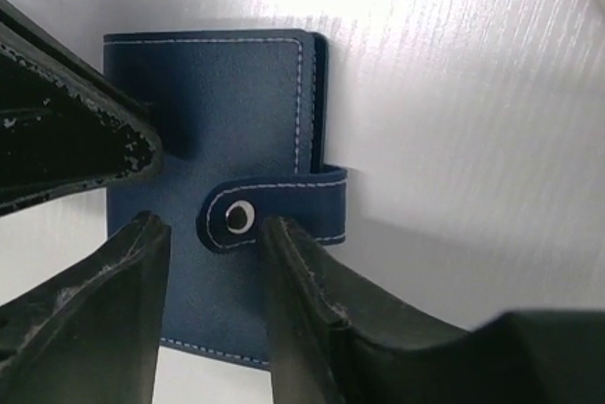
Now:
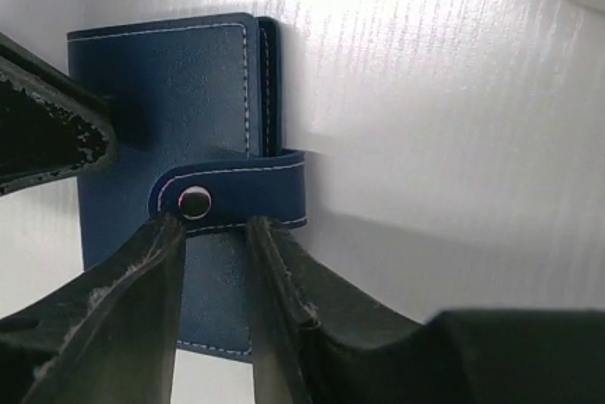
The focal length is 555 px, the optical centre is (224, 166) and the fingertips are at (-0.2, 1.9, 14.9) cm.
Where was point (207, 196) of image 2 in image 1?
[251, 211]
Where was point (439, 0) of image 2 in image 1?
[500, 30]
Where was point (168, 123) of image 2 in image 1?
[212, 135]
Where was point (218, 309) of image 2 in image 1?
[254, 320]
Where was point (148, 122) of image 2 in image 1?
[191, 132]
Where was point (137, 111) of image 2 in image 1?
[184, 120]
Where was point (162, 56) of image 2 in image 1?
[210, 67]
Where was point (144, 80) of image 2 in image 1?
[193, 90]
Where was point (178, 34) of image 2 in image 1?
[228, 45]
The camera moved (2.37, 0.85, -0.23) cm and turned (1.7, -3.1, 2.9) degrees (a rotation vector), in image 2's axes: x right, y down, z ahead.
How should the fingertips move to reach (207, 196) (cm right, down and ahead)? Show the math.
In image 1: (251, 211)
Lens distortion: small
With the camera's turn undone = (251, 211) rotated by (-1.7, 3.1, -2.9) degrees = (284, 226)
Disparity in x = 284 - 207 = 77 px
Pixels from centre = 284 - 224 = 60 px
Depth = (focal length * move right - pixels from centre * move ahead) / disparity = (555 * 2.37 - 60 * (-0.23)) / 77 = (1315.35 - (-13.8)) / 77 = 1329.15 / 77 = 17.3 cm
Right of the camera = (x - centre x) * depth / focal length = (207 - 224) * 17.3 / 555 = -0.5 cm
Down from the camera = (y - centre y) * depth / focal length = (196 - 166) * 17.3 / 555 = 0.9 cm
From the fingertips = (right, down, depth) - fingertips = (-0.5, 0.9, 17.3) - (-0.2, 1.9, 14.9) = (-0.3, -1.0, 2.4) cm
Between the fingers? no
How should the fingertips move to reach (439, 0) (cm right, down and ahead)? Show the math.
In image 1: (500, 30)
Lens distortion: small
With the camera's turn undone = (500, 30) rotated by (-1.7, 3.1, -2.9) degrees = (529, 29)
Disparity in x = 529 - 439 = 90 px
Pixels from centre = 529 - 224 = 305 px
Depth = (focal length * move right - pixels from centre * move ahead) / disparity = (555 * 2.37 - 305 * (-0.23)) / 90 = (1315.35 - (-70.15)) / 90 = 1385.5 / 90 = 15.4 cm
Right of the camera = (x - centre x) * depth / focal length = (439 - 224) * 15.4 / 555 = 6.0 cm
Down from the camera = (y - centre y) * depth / focal length = (0 - 166) * 15.4 / 555 = -4.6 cm
From the fingertips = (right, down, depth) - fingertips = (6.0, -4.6, 15.4) - (-0.2, 1.9, 14.9) = (6.2, -6.5, 0.5) cm
Between the fingers? no
